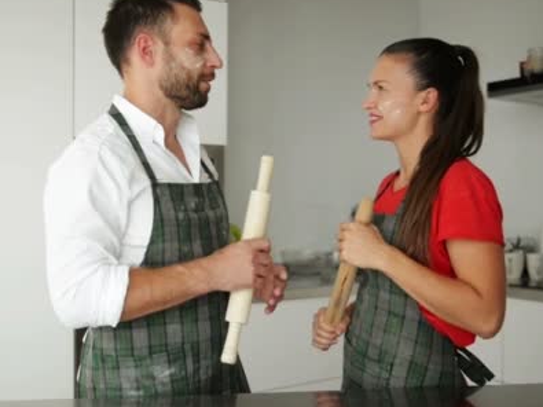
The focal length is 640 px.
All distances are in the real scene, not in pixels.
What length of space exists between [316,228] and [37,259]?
1.65 metres

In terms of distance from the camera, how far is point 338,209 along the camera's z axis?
366 centimetres

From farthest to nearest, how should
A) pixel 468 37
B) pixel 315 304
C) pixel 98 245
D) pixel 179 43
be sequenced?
pixel 468 37 → pixel 315 304 → pixel 179 43 → pixel 98 245

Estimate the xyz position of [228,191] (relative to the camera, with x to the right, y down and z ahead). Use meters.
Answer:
(-0.21, -0.06, 3.19)

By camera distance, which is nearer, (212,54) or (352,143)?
(212,54)

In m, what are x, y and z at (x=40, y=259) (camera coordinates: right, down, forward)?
(-0.86, 0.21, 2.36)

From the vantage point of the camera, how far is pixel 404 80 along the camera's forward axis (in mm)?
1298

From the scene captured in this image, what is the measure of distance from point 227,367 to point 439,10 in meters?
3.10

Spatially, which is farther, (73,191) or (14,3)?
(14,3)

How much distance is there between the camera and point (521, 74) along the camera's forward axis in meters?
2.85

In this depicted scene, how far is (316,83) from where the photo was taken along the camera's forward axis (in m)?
3.56

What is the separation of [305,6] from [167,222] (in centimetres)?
260

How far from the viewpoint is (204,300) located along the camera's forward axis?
1226 millimetres

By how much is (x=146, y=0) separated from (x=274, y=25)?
7.12 feet

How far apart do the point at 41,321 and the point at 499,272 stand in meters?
1.80

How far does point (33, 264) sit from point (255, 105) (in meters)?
1.45

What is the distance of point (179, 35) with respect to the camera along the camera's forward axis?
4.17ft

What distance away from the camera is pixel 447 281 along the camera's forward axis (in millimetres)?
1126

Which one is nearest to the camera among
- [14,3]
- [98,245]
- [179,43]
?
[98,245]

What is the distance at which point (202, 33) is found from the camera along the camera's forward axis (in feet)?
4.26

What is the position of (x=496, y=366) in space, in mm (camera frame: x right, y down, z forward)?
(1000, 723, 2884)

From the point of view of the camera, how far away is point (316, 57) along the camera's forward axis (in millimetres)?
3558
